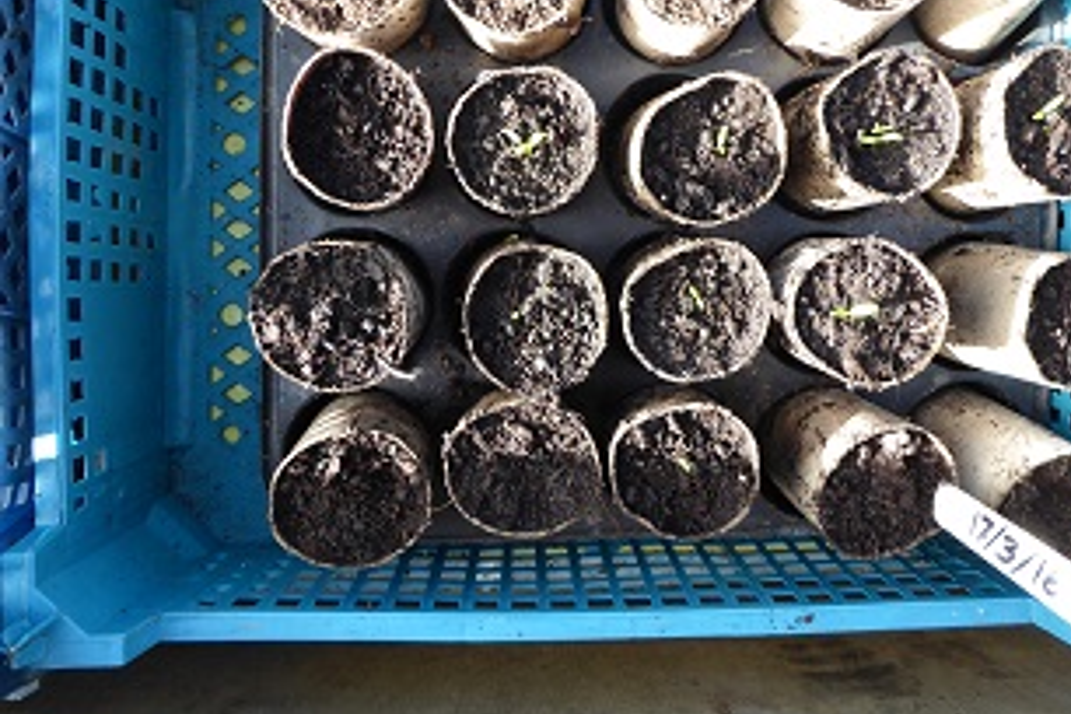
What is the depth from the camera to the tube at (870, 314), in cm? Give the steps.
Opposite edges: (775, 316), (950, 316)
True span across the view ≈ 6.3 cm
Span in pixels = 950 − 775 = 175 px
Focal length ≈ 880 px
Depth = focal length × true span ÷ span in pixels = 880 × 6.3 ÷ 175 = 31.7 cm
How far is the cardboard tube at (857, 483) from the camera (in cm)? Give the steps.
Opposite edges: (765, 472), (956, 472)
True span across the view ≈ 7.2 cm
Span in pixels = 956 − 765 = 191 px
Depth = focal length × true span ÷ span in pixels = 880 × 7.2 ÷ 191 = 33.2 cm
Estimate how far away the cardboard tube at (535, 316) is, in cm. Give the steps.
Opposite edges: (535, 241), (535, 391)
True span across the view ≈ 5.2 cm
Span in pixels = 391 − 241 = 150 px
Depth = focal length × true span ÷ span in pixels = 880 × 5.2 ÷ 150 = 30.5 cm
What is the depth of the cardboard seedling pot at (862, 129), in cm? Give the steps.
Opposite edges: (786, 127), (962, 127)
True span across the view ≈ 6.3 cm
Span in pixels = 962 − 786 = 176 px
Depth = focal length × true span ÷ span in pixels = 880 × 6.3 ÷ 176 = 31.5 cm
